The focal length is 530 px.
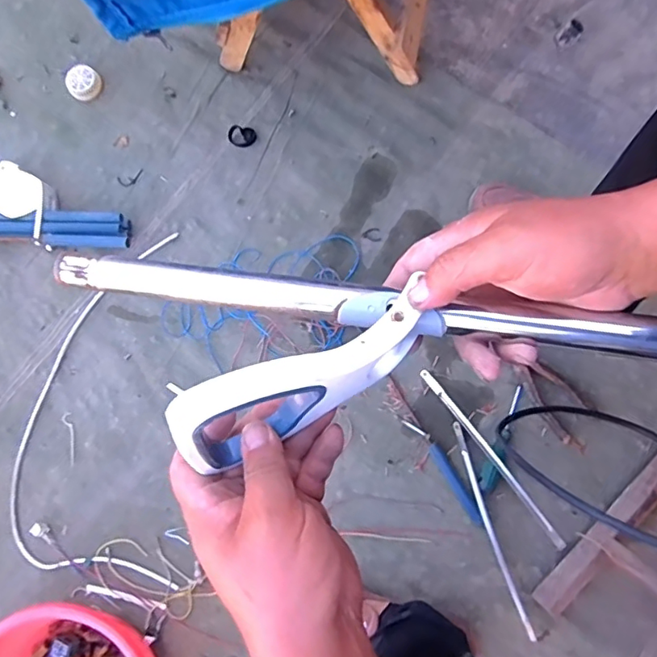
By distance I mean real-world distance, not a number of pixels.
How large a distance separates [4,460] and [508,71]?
0.925 metres

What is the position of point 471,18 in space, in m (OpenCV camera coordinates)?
(0.214, -0.463, 0.799)

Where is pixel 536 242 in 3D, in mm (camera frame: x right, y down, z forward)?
(98, -41, 252)

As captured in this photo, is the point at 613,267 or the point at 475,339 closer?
the point at 613,267

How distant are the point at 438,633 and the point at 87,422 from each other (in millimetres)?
536

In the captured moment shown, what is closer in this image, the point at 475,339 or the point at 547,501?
the point at 475,339

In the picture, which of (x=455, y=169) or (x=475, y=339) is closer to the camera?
(x=475, y=339)

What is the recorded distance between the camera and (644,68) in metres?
0.779

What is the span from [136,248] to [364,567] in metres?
0.552

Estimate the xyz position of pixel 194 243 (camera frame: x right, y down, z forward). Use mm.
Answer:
(-201, -127, 799)

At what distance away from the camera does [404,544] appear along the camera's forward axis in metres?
0.715

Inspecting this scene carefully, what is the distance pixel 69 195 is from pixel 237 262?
0.925 ft

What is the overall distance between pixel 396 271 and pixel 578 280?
10.5 centimetres

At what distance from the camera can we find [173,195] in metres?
0.808

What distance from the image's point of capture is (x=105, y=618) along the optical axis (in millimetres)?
645

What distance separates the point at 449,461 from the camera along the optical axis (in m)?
0.725

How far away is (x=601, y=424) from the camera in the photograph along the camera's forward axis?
2.362ft

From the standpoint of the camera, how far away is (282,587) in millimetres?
258

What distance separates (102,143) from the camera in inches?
32.48

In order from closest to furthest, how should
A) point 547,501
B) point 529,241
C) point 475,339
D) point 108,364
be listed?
point 529,241
point 475,339
point 547,501
point 108,364

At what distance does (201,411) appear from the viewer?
24.6 centimetres

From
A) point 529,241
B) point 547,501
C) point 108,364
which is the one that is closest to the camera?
point 529,241

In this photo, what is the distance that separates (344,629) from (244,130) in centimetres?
71.4
